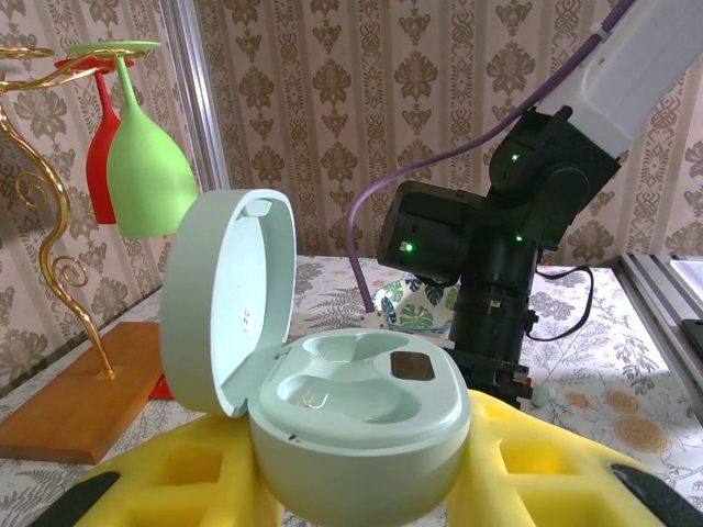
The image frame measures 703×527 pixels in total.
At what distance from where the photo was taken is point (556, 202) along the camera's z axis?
292 millimetres

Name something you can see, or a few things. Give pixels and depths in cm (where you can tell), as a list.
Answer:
- green glass [148,165]
- mint charging case [354,415]: 7.7 cm

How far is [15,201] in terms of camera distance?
505 millimetres

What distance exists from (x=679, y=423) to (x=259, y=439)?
439 mm

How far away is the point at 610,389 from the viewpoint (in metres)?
0.418

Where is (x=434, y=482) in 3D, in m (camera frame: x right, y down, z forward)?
(0.013, 0.037, 0.072)

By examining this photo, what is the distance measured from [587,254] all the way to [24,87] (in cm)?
76.4

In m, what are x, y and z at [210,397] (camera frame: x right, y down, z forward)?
(-0.026, 0.024, 0.075)

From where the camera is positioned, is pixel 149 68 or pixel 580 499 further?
pixel 149 68

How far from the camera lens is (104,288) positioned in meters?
0.629

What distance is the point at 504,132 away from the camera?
0.659 m

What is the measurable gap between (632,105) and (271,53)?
60.2cm

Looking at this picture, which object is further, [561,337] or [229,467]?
[561,337]

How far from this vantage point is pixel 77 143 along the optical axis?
57.7 centimetres

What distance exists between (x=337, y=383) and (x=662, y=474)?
37.2cm

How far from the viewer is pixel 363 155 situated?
748 mm

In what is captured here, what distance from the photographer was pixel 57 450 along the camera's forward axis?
0.383 m

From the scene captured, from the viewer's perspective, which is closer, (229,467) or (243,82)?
(229,467)
